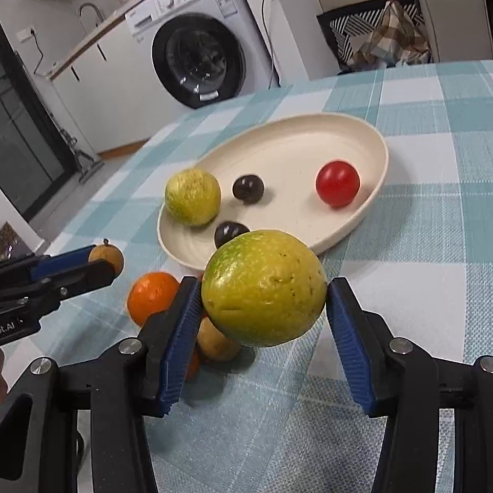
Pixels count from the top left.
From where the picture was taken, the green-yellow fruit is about 10.3 centimeters away.
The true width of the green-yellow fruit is 4.6 centimeters.
